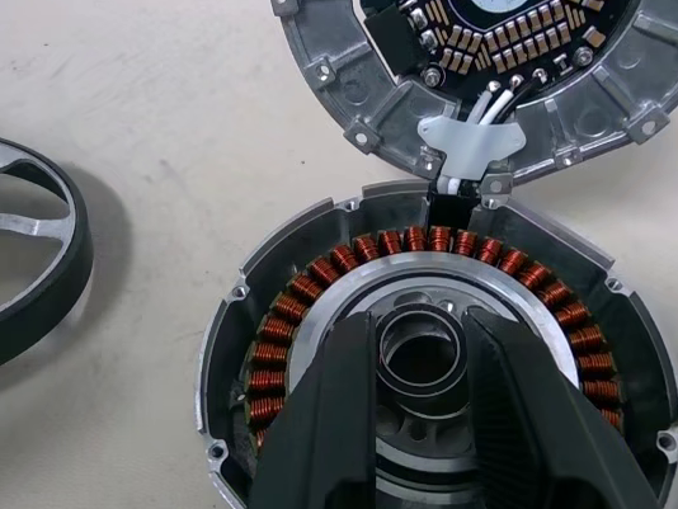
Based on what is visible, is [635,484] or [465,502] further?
[465,502]

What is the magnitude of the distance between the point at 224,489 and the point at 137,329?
0.065 m

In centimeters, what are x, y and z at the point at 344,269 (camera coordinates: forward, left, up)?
(11.9, -0.2, -0.4)

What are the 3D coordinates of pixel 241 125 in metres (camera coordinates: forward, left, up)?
(0.181, 0.034, 0.046)

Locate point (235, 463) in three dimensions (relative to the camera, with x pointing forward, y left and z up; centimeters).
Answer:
(9.2, 1.9, -3.9)

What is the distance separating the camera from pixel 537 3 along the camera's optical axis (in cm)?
10.3

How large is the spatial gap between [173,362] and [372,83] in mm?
86

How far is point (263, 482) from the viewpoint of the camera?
60mm

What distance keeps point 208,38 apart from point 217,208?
9.3 centimetres

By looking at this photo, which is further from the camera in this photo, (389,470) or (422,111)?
(422,111)

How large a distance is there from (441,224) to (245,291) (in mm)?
52

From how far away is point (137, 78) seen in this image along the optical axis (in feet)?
0.653

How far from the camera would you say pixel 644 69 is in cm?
10.3

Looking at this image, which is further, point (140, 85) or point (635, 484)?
point (140, 85)

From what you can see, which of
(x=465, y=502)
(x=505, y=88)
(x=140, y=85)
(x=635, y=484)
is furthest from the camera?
(x=140, y=85)

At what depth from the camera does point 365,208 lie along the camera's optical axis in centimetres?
12.6

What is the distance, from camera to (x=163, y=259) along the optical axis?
0.150 meters

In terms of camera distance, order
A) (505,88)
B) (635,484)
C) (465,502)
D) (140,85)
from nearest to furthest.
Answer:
(635,484), (465,502), (505,88), (140,85)

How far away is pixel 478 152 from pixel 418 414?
0.201 ft

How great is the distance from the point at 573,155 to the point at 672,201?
62 millimetres

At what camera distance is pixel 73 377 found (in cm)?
13.0

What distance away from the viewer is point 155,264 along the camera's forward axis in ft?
0.490

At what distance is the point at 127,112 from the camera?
188 mm
